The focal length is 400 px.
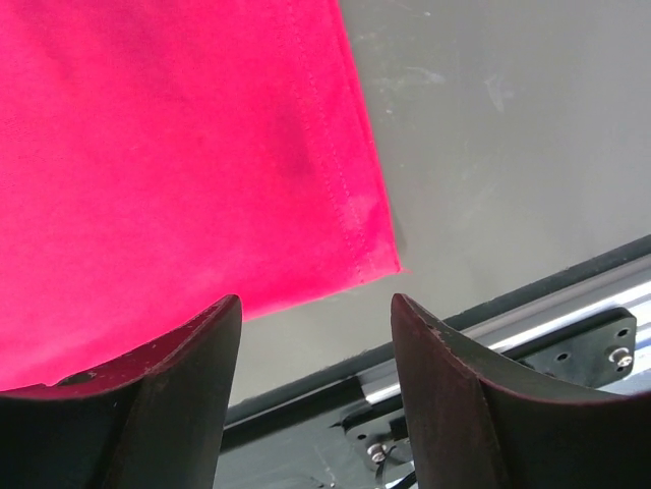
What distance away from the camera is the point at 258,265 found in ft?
0.61

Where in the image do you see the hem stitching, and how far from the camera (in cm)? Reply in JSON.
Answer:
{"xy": [341, 194], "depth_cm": 17.4}

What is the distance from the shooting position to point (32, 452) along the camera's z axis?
4.6cm

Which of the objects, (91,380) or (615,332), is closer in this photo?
(91,380)

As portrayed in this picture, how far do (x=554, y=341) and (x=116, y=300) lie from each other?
0.837 ft

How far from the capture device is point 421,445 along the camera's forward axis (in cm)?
10.6

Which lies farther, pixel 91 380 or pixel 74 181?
pixel 74 181

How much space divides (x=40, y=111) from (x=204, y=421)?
118 millimetres

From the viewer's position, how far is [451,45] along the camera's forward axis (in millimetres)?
148

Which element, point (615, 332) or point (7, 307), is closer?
point (7, 307)

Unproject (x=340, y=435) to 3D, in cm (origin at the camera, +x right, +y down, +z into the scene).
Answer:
(1.0, 13.0, 27.5)

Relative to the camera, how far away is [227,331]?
0.408 feet

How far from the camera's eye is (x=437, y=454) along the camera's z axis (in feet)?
0.30

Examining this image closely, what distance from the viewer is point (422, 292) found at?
0.718 feet

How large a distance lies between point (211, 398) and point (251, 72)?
10.8cm

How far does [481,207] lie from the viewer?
192mm

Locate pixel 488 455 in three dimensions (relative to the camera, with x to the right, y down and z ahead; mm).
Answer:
(27, 34, 64)

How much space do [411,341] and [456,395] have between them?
3.7cm
